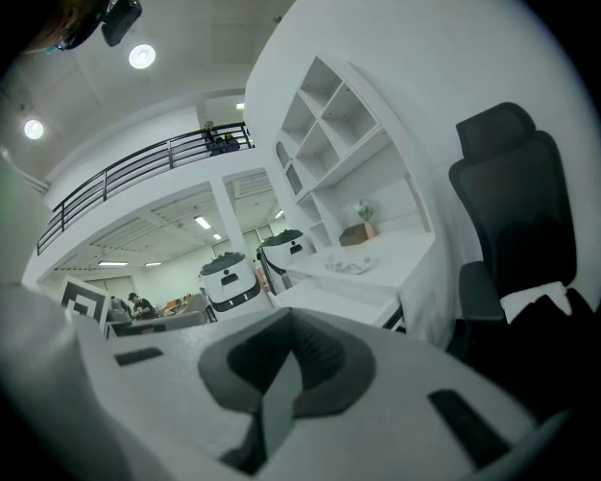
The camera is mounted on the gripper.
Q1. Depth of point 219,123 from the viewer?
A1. That's 93.8 inches.

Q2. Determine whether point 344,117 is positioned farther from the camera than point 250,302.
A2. No.

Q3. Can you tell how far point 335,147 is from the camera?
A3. About 28.7 inches from the camera.

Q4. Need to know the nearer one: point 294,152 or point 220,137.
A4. Point 294,152 is nearer the lens.

